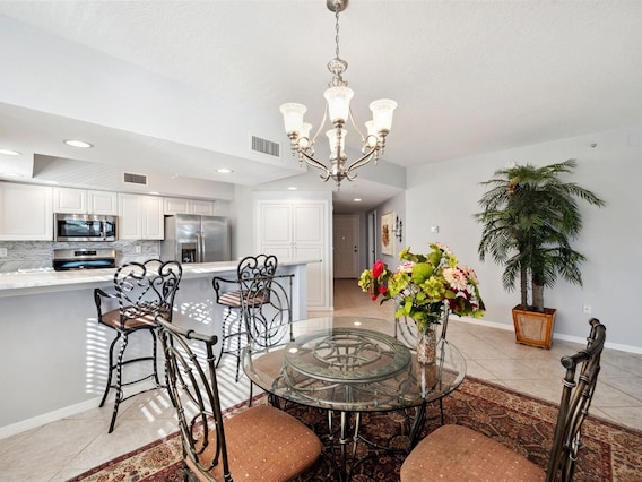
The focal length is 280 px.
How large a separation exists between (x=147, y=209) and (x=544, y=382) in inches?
224

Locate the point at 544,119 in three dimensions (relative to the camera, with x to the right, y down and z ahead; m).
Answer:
(2.40, -1.31, 3.03)

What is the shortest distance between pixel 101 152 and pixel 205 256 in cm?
274

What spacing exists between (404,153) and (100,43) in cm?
362

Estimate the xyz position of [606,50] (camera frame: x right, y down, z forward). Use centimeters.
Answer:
(196, -131, 193)

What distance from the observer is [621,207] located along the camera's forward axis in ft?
10.7

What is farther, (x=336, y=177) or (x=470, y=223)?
(x=470, y=223)

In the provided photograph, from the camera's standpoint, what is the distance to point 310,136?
136 inches

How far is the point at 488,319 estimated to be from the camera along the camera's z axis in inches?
165

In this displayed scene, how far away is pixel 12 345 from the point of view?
1.88 metres

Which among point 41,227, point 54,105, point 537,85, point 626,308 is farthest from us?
point 41,227

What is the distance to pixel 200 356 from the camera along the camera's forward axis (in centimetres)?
285

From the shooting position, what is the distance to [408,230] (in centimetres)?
517

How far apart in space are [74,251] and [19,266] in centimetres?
59

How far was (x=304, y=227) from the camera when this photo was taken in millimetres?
4925

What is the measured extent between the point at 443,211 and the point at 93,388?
4.77 m

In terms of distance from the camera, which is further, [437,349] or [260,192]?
[260,192]

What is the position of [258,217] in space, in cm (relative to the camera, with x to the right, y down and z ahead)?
(-109, -40, 493)

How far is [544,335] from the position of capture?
10.7 feet

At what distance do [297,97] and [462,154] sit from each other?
2.89 meters

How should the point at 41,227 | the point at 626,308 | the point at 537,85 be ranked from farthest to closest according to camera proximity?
the point at 41,227
the point at 626,308
the point at 537,85

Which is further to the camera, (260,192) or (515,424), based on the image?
(260,192)

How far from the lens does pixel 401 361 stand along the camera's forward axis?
1.48m
